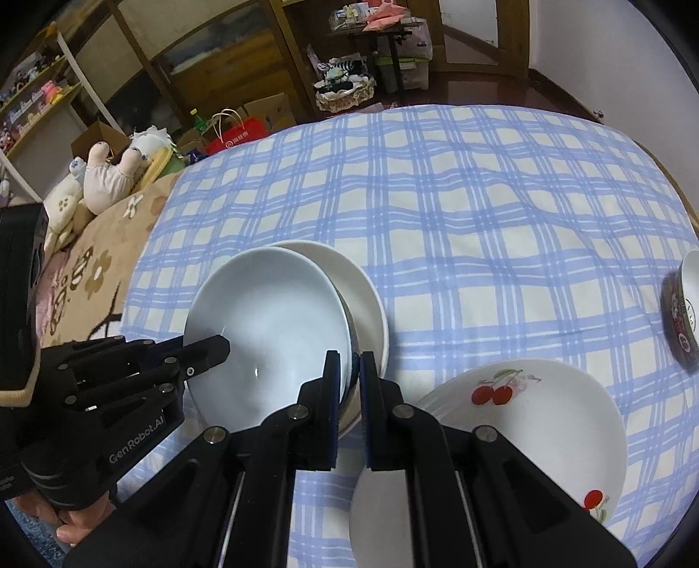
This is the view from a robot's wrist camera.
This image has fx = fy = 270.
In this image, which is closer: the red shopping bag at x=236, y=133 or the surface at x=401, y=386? surface at x=401, y=386
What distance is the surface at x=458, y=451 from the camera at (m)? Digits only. 0.063
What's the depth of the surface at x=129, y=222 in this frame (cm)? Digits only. 41.7
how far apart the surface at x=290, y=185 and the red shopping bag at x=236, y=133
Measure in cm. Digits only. 74.6
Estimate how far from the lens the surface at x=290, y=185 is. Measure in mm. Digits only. 307
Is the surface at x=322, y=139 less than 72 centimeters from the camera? Yes.
